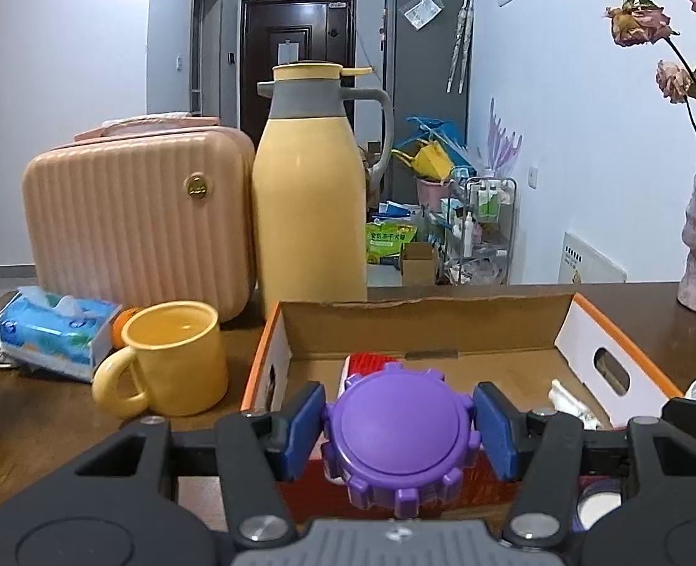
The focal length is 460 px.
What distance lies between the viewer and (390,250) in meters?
2.792

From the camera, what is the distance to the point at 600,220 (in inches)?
51.49

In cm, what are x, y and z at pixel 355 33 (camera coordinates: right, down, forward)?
(1.9, -245.6, 412.4)

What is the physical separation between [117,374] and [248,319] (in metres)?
0.242

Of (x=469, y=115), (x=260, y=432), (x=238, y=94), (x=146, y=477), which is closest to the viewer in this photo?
(x=146, y=477)

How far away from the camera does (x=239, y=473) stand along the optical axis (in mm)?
78

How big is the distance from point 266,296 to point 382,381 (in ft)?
1.448

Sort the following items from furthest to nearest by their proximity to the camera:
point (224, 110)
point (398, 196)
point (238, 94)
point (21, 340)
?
point (238, 94)
point (224, 110)
point (398, 196)
point (21, 340)

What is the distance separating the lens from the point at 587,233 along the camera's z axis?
1394 mm

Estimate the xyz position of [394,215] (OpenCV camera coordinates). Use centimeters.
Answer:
(29.9, -43.9, 298.5)

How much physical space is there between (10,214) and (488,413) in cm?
354.1

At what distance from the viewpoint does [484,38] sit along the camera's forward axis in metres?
2.411

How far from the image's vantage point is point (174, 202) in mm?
499

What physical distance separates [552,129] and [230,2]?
3632mm

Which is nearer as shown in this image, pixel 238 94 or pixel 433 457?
pixel 433 457

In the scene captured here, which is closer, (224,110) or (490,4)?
(490,4)

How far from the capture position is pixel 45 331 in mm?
423

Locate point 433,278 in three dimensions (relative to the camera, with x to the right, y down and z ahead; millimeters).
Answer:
(412, -21, 2233)

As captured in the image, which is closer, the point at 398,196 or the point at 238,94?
the point at 398,196

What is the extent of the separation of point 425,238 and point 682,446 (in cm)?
270.1

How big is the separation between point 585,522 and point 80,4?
3.239 meters

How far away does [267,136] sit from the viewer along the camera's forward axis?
509 mm

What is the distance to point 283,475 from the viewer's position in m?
0.099
